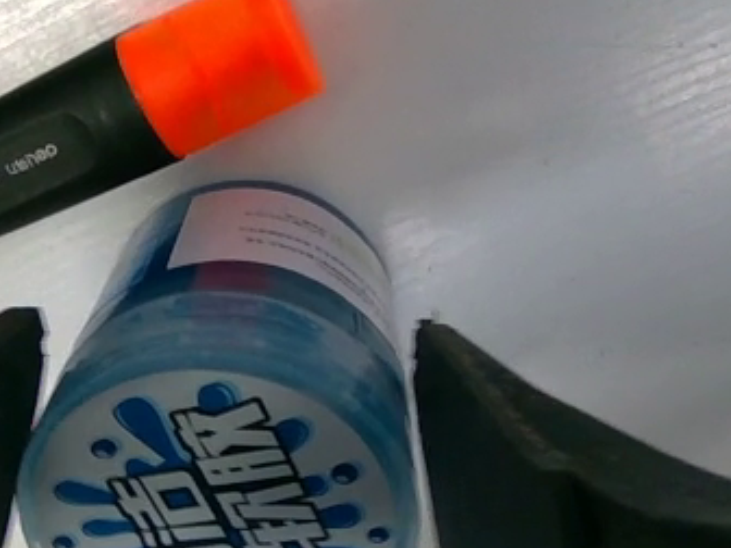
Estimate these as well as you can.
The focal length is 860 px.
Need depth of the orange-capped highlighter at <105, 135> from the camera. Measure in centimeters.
15.9 centimeters

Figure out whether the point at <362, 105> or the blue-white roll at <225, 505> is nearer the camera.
The blue-white roll at <225, 505>

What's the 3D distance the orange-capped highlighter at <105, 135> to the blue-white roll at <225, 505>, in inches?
2.9 inches

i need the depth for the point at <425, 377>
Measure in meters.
0.140 meters

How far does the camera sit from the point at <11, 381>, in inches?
5.1 inches

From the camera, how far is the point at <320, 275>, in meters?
0.150 meters

